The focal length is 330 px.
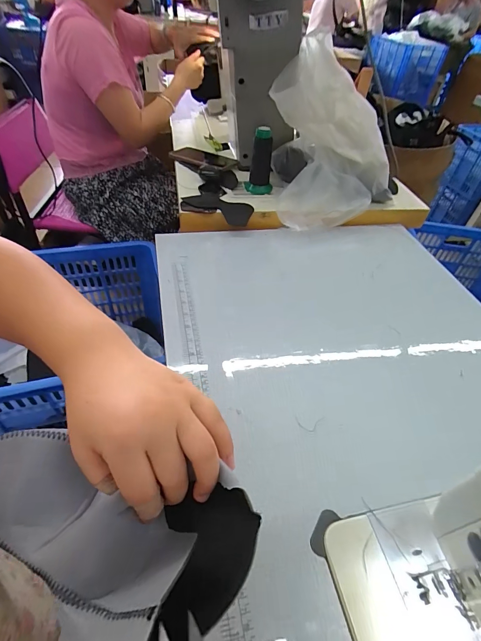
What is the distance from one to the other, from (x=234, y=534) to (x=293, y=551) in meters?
0.106

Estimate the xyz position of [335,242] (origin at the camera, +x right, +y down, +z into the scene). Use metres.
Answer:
(0.187, -0.154, 0.655)

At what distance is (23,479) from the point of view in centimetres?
25.6

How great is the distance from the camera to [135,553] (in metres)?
0.215

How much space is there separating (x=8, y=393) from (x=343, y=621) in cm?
56.6

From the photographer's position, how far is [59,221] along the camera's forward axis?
1103 millimetres

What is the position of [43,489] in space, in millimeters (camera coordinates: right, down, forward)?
(-150, 129, 253)

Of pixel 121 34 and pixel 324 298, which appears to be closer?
pixel 324 298

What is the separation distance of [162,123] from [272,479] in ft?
3.523

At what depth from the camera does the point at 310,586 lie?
0.286 metres

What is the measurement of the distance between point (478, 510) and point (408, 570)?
6.00 inches

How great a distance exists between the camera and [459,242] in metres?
1.162

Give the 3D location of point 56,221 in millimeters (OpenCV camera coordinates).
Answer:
(-614, -329, 1104)

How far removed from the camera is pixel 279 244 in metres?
0.658

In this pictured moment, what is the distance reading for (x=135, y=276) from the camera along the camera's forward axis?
920 millimetres

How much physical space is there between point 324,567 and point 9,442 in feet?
0.956

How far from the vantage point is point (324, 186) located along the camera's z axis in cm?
69.5

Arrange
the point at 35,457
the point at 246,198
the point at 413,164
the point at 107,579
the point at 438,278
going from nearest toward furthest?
1. the point at 107,579
2. the point at 35,457
3. the point at 438,278
4. the point at 246,198
5. the point at 413,164

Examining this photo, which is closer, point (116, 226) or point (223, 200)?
point (223, 200)

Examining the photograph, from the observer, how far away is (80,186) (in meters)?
1.029

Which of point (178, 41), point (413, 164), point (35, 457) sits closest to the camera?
point (35, 457)

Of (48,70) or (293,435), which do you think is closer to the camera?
(293,435)

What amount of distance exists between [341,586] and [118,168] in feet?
3.723
